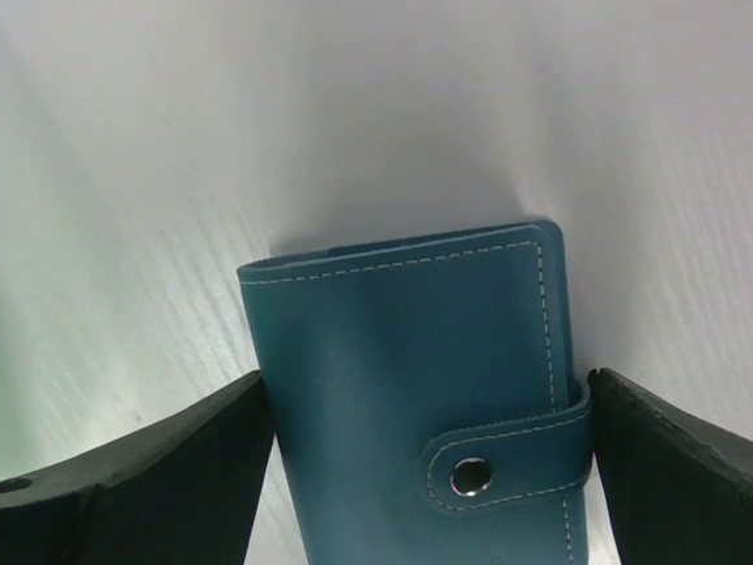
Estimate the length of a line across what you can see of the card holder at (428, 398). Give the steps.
Real size ≈ 7.3 cm
Edge pixels: (284, 464), (589, 417)
Size in the image = √((589 - 284)² + (464 - 417)²) = 309 px
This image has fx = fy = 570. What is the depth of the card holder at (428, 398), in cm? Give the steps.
Depth = focal length × real size / size in the image = 570 × 7.3 / 309 = 13.5 cm
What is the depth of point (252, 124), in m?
0.137
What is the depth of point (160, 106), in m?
0.136
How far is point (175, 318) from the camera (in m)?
0.149
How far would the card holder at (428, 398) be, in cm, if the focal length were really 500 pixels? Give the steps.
Depth = focal length × real size / size in the image = 500 × 7.3 / 309 = 11.8 cm
